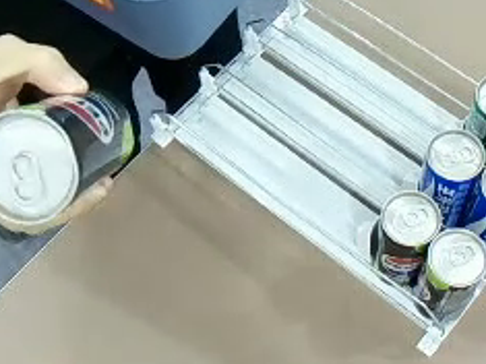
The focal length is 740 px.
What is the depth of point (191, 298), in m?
0.726
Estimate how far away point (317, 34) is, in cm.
86.5
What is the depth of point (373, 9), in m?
0.885
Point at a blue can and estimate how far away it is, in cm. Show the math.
Position in the image: (456, 158)
Opposite edges: (440, 207), (464, 132)
Size in the image = sqrt((464 - 440)**2 + (207 - 132)**2) = 79 px
Physical size ~ 7.0 cm
Distance = focal length * physical size / size in the image = 740 * 7.0 / 79 = 65.6 cm
